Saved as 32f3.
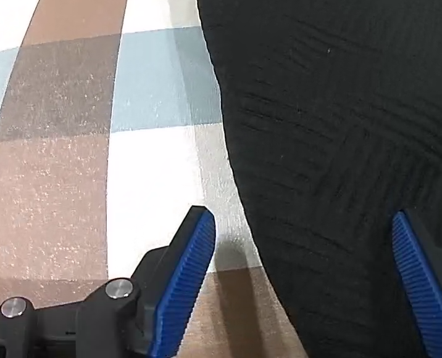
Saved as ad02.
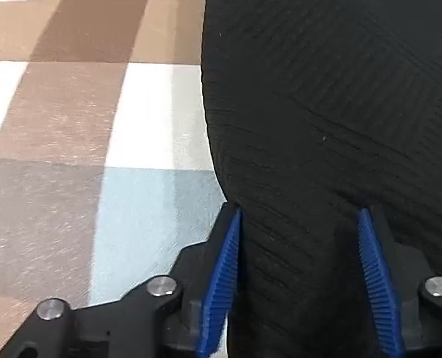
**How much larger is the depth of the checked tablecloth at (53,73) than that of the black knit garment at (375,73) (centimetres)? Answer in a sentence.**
The extra depth of the checked tablecloth at (53,73) over the black knit garment at (375,73) is 2.9 centimetres.

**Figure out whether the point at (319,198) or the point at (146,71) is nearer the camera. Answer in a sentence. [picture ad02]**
In the depth comparison of the point at (146,71) and the point at (319,198), the closer one is the point at (319,198).

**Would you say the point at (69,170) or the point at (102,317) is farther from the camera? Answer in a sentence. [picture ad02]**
Of the point at (69,170) and the point at (102,317), the one with the larger depth is the point at (69,170).

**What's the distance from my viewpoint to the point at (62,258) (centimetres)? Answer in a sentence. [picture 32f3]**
The distance from the camera to the point at (62,258) is 15.2 centimetres.

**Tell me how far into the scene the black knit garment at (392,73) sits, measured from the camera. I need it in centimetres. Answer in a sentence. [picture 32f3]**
The black knit garment at (392,73) lies at roughly 16.2 centimetres from the camera.

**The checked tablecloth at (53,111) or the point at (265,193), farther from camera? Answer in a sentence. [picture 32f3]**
Of the two, the checked tablecloth at (53,111) and the point at (265,193), the farther is the checked tablecloth at (53,111).

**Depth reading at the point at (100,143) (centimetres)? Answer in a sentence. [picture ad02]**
From where the picture was taken, the point at (100,143) is about 18.7 centimetres away.

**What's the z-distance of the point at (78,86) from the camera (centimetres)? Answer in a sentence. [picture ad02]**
The point at (78,86) is at a depth of 20.5 centimetres.

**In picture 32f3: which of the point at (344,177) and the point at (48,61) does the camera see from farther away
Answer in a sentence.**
Measured from the camera, the farther of the point at (344,177) and the point at (48,61) is the point at (48,61).

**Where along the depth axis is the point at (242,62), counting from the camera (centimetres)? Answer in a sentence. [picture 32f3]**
The point at (242,62) sits 16.6 centimetres from the camera.

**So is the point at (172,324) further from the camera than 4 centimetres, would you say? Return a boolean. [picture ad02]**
True

